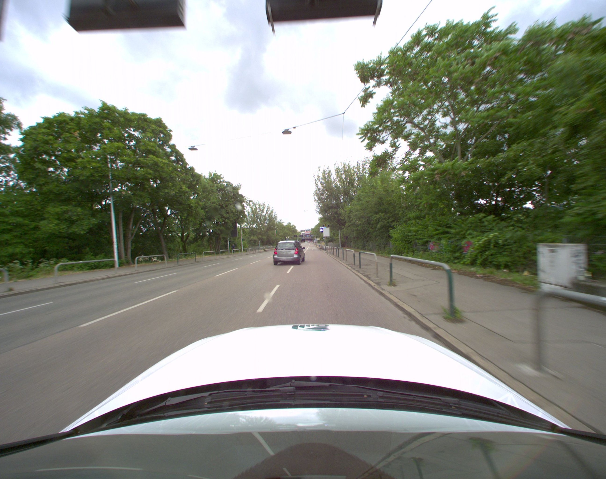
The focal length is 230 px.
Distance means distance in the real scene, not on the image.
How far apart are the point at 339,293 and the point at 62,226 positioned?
63.6ft

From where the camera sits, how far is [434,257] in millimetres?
10991

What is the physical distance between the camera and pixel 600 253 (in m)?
5.46

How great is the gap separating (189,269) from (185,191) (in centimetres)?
816

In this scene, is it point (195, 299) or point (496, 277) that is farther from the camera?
point (496, 277)

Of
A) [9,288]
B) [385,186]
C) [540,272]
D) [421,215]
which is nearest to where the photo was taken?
[540,272]

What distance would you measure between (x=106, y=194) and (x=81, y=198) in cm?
275

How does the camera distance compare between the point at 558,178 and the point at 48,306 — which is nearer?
the point at 48,306

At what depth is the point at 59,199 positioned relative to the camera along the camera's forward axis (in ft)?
54.6

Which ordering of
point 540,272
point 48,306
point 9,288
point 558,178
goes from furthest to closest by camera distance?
1. point 9,288
2. point 558,178
3. point 48,306
4. point 540,272

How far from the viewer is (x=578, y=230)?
19.5 feet

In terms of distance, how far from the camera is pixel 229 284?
809cm

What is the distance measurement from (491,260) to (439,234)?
3.81m

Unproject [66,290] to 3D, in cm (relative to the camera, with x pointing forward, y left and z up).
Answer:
(871, 924, -197)

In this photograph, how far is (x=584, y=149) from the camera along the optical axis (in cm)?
546

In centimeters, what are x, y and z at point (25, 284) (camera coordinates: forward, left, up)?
(986, 1223, -197)

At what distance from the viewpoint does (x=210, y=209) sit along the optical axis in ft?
107

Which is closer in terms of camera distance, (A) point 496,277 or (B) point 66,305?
(B) point 66,305

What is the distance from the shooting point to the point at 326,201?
153 ft

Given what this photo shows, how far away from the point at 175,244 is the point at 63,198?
44.4 ft

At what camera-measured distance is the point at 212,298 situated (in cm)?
617

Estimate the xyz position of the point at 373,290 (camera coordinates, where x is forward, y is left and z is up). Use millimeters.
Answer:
(6768, -1986, -1547)

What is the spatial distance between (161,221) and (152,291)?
25512 mm
